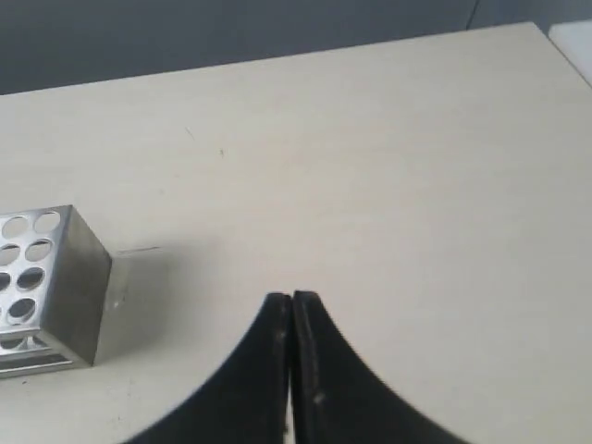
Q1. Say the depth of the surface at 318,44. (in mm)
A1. 879 mm

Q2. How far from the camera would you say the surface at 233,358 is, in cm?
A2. 8.4 cm

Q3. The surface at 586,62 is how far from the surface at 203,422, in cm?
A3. 67.1 cm

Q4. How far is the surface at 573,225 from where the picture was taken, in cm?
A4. 43.0 cm

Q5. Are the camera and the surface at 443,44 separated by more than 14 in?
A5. yes

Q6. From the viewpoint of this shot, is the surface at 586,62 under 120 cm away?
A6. yes

